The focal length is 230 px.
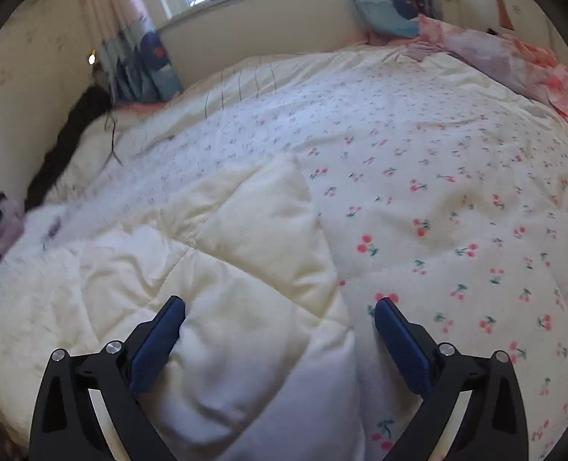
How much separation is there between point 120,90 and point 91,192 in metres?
0.60

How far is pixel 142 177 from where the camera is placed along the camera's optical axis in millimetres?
413

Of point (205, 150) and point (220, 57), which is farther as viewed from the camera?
point (220, 57)

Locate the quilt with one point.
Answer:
(265,230)

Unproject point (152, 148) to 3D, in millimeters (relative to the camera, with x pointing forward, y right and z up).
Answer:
(538, -361, 228)

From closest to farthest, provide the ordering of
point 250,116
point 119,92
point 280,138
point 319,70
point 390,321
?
1. point 390,321
2. point 280,138
3. point 250,116
4. point 319,70
5. point 119,92

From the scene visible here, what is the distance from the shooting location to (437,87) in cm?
34.8

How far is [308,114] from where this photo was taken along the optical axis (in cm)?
35.7

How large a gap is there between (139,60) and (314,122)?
91.2cm

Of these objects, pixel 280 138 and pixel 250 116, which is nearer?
pixel 280 138

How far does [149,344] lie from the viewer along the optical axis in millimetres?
73

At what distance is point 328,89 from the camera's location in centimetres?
43.4

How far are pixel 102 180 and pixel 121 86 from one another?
1.894 ft

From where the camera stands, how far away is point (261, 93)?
54.5 cm

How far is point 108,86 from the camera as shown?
67.2 cm

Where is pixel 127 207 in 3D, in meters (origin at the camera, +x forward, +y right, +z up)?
(0.317, -0.257, 0.039)

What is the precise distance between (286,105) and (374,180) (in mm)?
306

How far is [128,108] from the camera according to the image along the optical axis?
2.413ft
